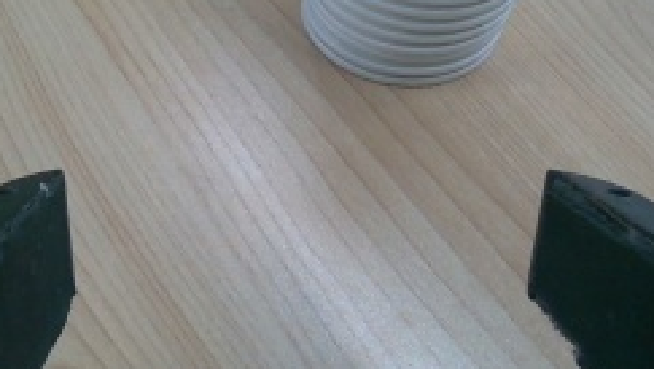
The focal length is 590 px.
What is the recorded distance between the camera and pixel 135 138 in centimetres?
18.5

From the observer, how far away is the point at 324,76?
0.20 m

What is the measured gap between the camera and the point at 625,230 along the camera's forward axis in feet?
0.27

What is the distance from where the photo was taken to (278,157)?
186 millimetres

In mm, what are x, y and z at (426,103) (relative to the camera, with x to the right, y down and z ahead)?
(33, -27, 203)

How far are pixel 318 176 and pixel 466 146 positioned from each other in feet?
0.16

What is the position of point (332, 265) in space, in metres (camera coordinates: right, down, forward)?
(0.001, 0.023, 0.169)

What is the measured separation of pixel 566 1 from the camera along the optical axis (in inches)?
9.24

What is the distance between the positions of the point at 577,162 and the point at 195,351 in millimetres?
131

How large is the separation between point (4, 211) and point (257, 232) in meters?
0.10

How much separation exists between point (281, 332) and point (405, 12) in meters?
0.10

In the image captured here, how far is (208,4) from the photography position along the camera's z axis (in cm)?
21.9

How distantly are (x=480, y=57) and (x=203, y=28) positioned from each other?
0.10m

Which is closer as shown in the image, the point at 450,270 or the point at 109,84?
the point at 450,270

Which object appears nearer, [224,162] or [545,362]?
[545,362]

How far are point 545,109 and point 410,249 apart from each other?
73mm

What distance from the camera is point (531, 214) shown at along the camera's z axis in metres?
0.18

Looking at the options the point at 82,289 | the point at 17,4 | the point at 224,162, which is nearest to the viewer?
the point at 82,289

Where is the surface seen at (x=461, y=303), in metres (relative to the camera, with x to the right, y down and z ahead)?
(0.036, 0.032, 0.168)

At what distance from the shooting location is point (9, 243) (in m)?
0.07

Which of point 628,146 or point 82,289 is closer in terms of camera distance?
point 82,289

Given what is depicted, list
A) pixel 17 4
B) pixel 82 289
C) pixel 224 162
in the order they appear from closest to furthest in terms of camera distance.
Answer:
pixel 82 289 → pixel 224 162 → pixel 17 4

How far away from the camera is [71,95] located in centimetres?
19.1
